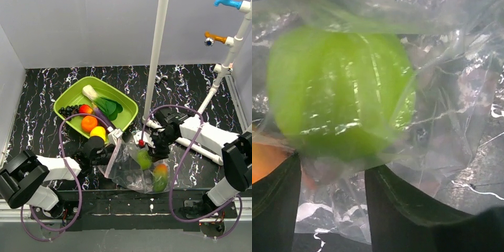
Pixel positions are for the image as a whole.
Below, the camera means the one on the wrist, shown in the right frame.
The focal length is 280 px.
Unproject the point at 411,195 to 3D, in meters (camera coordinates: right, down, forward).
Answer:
(0.010, 0.023, 0.091)

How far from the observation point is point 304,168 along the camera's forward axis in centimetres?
14.1

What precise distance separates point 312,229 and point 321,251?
0.021 m

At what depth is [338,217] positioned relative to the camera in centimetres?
20.8

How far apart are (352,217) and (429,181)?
0.209 ft

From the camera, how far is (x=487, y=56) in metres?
0.187

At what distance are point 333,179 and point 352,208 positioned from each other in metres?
0.071

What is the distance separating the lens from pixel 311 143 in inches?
5.08

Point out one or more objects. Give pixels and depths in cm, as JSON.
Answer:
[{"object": "apple", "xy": [339, 90], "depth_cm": 12.2}]

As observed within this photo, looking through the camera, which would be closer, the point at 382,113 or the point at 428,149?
the point at 382,113

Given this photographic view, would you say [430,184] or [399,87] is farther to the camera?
[430,184]

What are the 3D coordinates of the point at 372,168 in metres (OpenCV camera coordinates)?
(-0.003, 0.019, 0.124)

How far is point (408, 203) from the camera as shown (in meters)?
0.084

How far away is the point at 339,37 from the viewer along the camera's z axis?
0.410ft

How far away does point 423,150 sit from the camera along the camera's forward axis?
0.194 metres

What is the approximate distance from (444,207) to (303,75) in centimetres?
8.2

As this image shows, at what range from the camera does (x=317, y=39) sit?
12.5cm

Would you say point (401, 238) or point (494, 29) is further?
point (494, 29)
